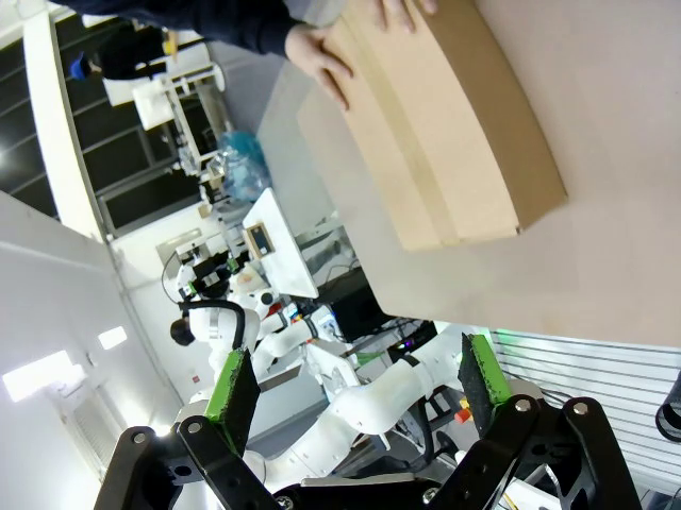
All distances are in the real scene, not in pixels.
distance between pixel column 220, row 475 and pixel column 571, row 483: 91 mm
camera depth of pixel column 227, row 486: 78 mm
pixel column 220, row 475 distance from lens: 81 mm
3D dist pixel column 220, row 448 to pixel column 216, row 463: 7 mm
